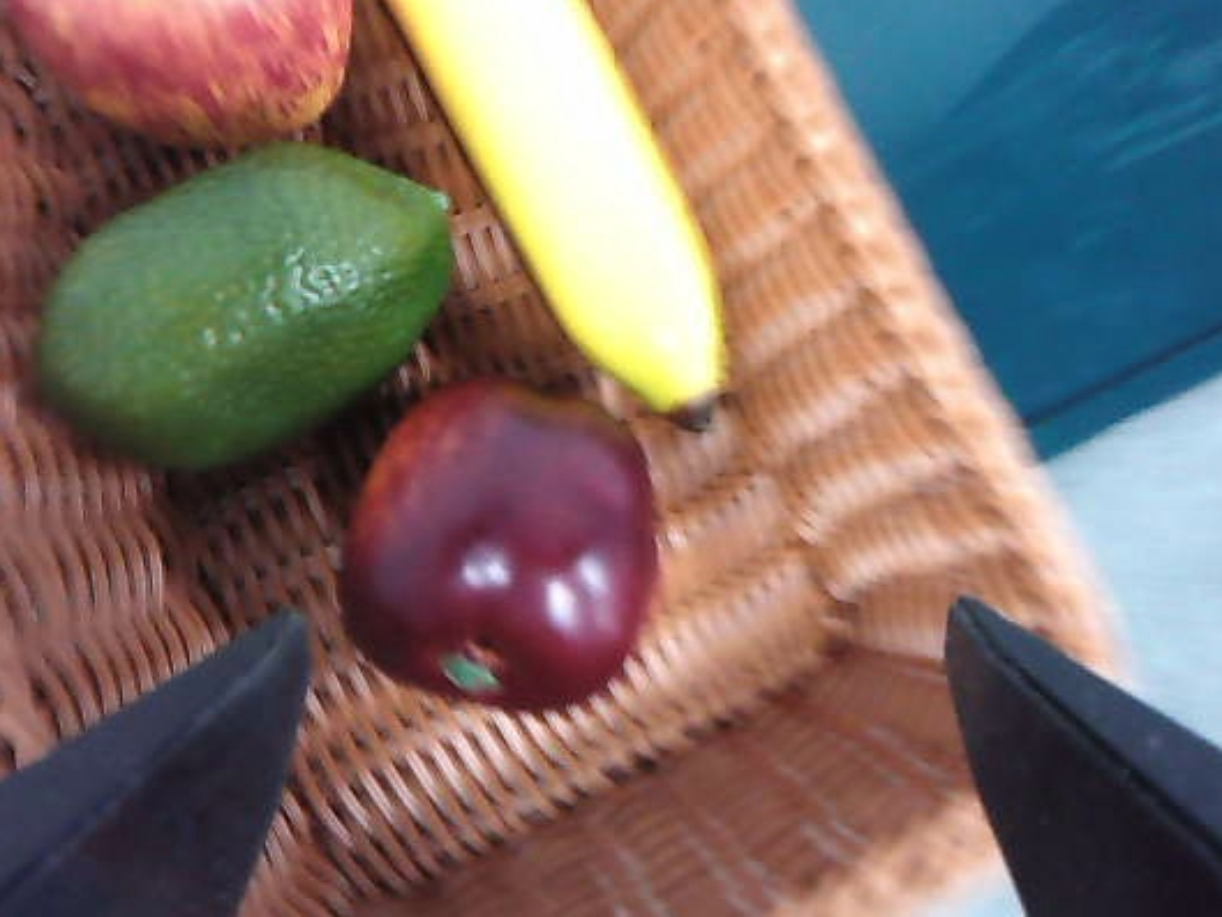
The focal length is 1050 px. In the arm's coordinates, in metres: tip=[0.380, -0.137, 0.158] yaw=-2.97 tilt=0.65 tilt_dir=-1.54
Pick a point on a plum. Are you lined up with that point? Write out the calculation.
Plum: at (502, 546)
Spot straight below the gripper: (596, 654)
Offset right in the image ~ -0.018 m
Offset up in the image ~ 0.018 m
Image right, in the arm's axes = (cos(yaw), sin(yaw)) = (cos(-2.97), sin(-2.97)) = (-0.985, -0.171)
Image up, in the arm's axes = (-sin(yaw), cos(yaw)) = (0.171, -0.985)
Move = offset right * image right + offset up * image up = -0.018 * (-0.985, -0.171) + 0.018 * (0.171, -0.985) = (0.021, -0.015) m
Target = tip + move = (0.380, -0.137) + (0.021, -0.015) = (0.401, -0.152) m
Distance to move = sqrt(0.021**2 + (-0.015)**2) = 0.026 m
Lined up (within 0.02 m)? 0.026 >= 0.02, so no
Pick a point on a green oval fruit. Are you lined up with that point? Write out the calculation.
Green oval fruit: at (248, 301)
Spot straight below the gripper: (596, 654)
Offset right in the image ~ -0.067 m
Offset up in the image ~ 0.064 m
Image right, in the arm's axes = (cos(yaw), sin(yaw)) = (cos(-2.97), sin(-2.97)) = (-0.985, -0.171)
Image up, in the arm's axes = (-sin(yaw), cos(yaw)) = (0.171, -0.985)
Move = offset right * image right + offset up * image up = -0.067 * (-0.985, -0.171) + 0.064 * (0.171, -0.985) = (0.077, -0.052) m
Target = tip + move = (0.380, -0.137) + (0.077, -0.052) = (0.457, -0.189) m
Distance to move = sqrt(0.077**2 + (-0.052)**2) = 0.093 m
Lined up (within 0.02 m)? 0.093 >= 0.02, so no
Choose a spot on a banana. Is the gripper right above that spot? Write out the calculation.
Banana: at (534, 105)
Spot straight below the gripper: (596, 654)
Offset right in the image ~ -0.014 m
Offset up in the image ~ 0.116 m
Image right, in the arm's axes = (cos(yaw), sin(yaw)) = (cos(-2.97), sin(-2.97)) = (-0.985, -0.171)
Image up, in the arm's axes = (-sin(yaw), cos(yaw)) = (0.171, -0.985)
Move = offset right * image right + offset up * image up = -0.014 * (-0.985, -0.171) + 0.116 * (0.171, -0.985) = (0.034, -0.112) m
Target = tip + move = (0.380, -0.137) + (0.034, -0.112) = (0.414, -0.249) m
Distance to move = sqrt(0.034**2 + (-0.112)**2) = 0.117 m
Lined up (within 0.02 m)? 0.117 >= 0.02, so no
